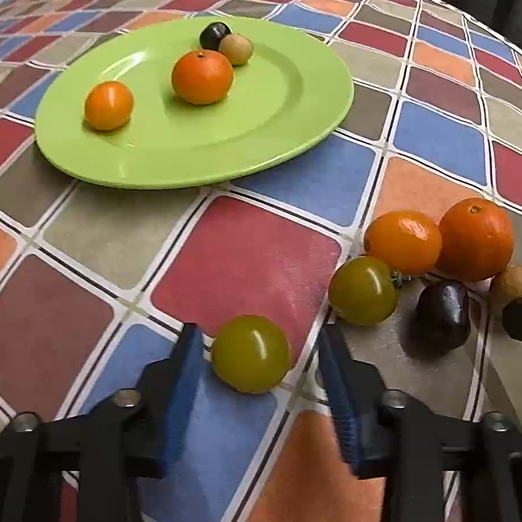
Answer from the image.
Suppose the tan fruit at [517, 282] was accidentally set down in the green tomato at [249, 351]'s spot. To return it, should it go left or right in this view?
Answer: right
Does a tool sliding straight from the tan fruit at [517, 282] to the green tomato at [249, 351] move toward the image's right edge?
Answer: no
